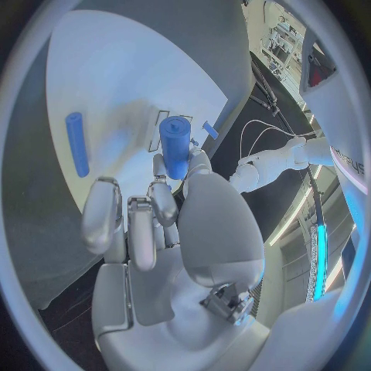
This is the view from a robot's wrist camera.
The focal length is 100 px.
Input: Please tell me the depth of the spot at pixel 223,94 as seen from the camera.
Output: about 9.2 inches
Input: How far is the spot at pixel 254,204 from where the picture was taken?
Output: about 35.5 inches
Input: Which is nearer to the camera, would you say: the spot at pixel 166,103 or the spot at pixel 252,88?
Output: the spot at pixel 166,103
